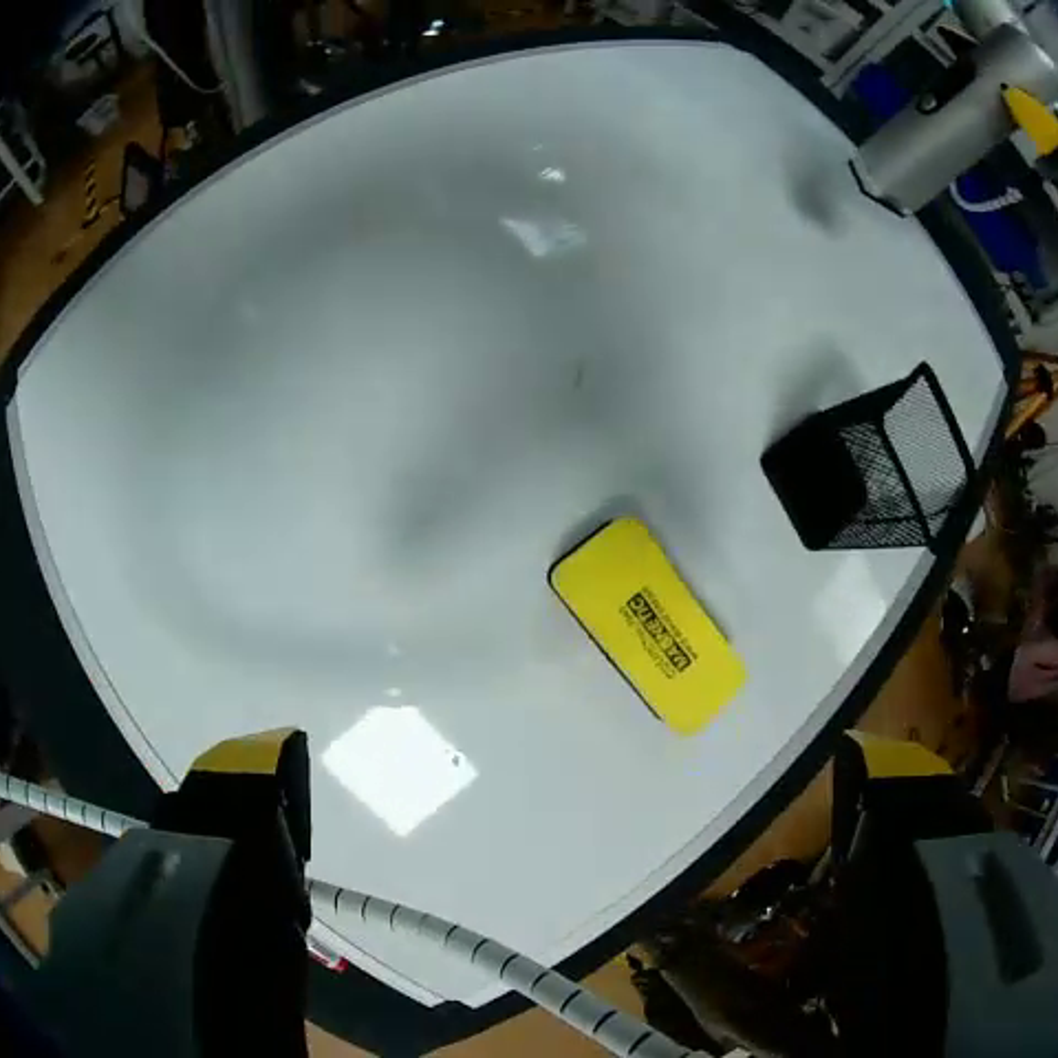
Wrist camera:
[request] What would you say the width of the yellow eraser at [616, 583] is?
[reply] about 5.0 centimeters
